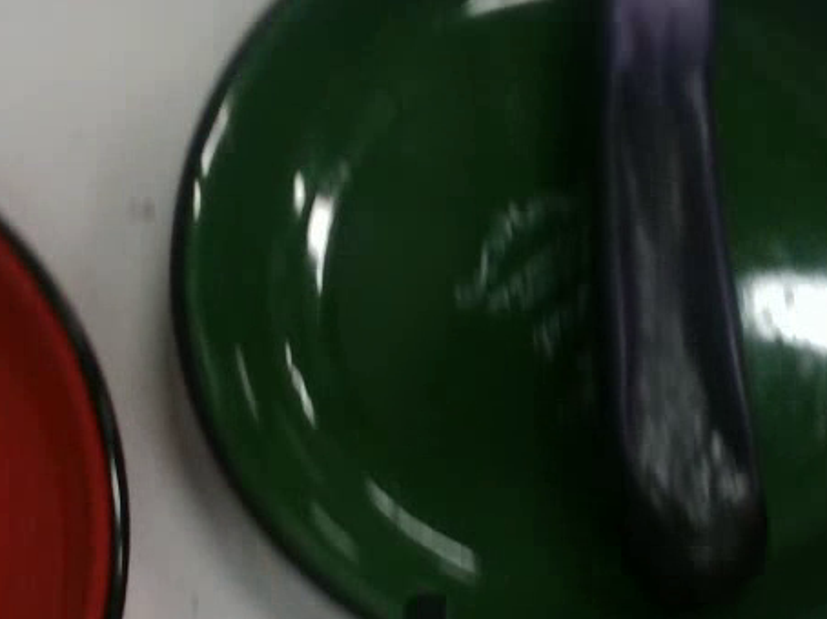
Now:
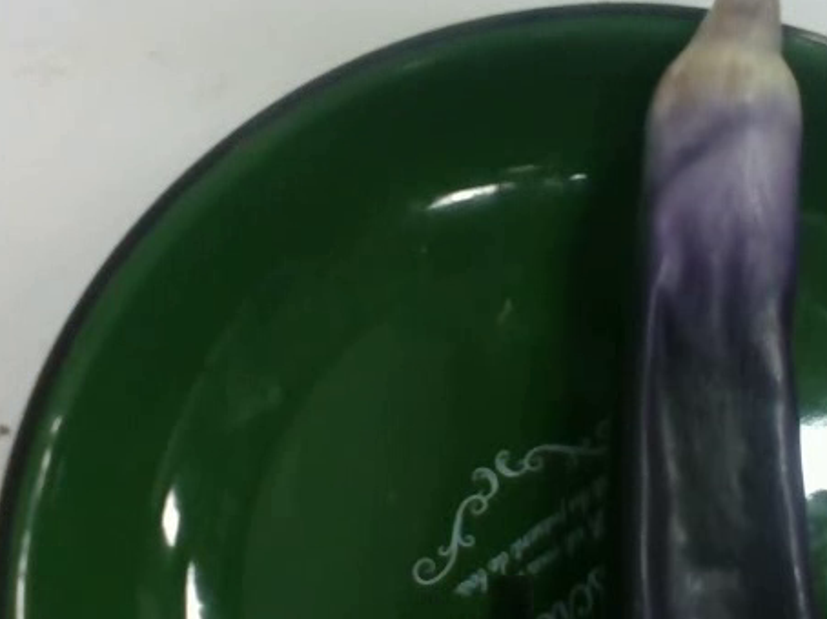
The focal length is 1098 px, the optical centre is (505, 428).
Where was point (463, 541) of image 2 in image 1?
[489, 269]
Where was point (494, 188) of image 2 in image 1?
[492, 4]
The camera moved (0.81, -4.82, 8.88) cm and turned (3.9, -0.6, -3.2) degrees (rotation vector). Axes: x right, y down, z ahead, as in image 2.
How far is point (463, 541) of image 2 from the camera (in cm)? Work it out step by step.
In image 1: (489, 269)
Lens distortion: small
Without the rotation = (489, 269) rotated by (-3.9, 0.6, 3.2) degrees = (507, 344)
Parallax in y = 344 − 541 = -197 px
Pixels from centre = 344 − 428 = -84 px
Depth = (focal length × move down − pixels from centre × move ahead) ÷ parallax = (1098 × (-4.82) − (-84) × 8.88) ÷ (-197) = (-5292.36 − (-745.92)) ÷ (-197) = -4546.44 ÷ (-197) = 23.1 cm
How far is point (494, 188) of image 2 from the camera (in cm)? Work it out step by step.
In image 1: (492, 4)
Lens distortion: small
Without the rotation = (492, 4) rotated by (-3.9, 0.6, 3.2) degrees = (525, 88)
Parallax in y = 88 − 188 = -100 px
Pixels from centre = 88 − 428 = -340 px
Depth = (focal length × move down − pixels from centre × move ahead) ÷ parallax = (1098 × (-4.82) − (-340) × 8.88) ÷ (-100) = (-5292.36 − (-3019.2)) ÷ (-100) = -2273.16 ÷ (-100) = 22.7 cm
